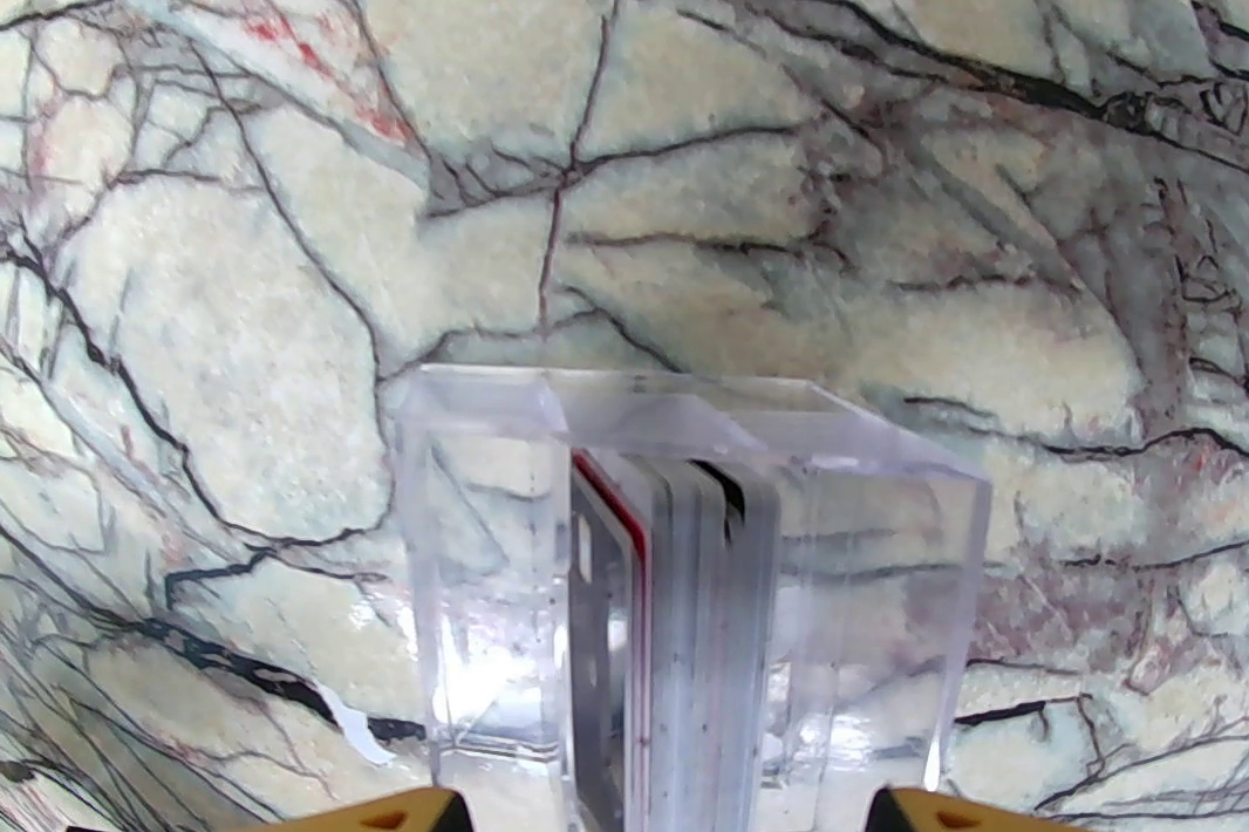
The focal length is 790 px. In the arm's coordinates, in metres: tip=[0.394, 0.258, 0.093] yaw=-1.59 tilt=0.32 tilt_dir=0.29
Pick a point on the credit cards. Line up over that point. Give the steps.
Credit cards: pixel (704, 662)
Going straight down, the gripper lands at: (706, 685)
Error right in the image ≈ -0.001 m
Error up in the image ≈ 0.003 m
Image right, in the arm's axes = (cos(yaw), sin(yaw)) = (cos(-1.59), sin(-1.59)) = (-0.019, -1.000)
Image up, in the arm's axes = (-sin(yaw), cos(yaw)) = (1.000, -0.019)
Move = error right × image right + error up × image up = -0.001 × (-0.019, -1.000) + 0.003 × (1.000, -0.019) = (0.003, 0.001) m
Goal = tip + move = (0.394, 0.258) + (0.003, 0.001) = (0.397, 0.259) m
Distance to move = √(0.003² + 0.001²) = 0.003 m
Lined up before the move (within 0.02 m)? 0.003 < 0.02, so yes
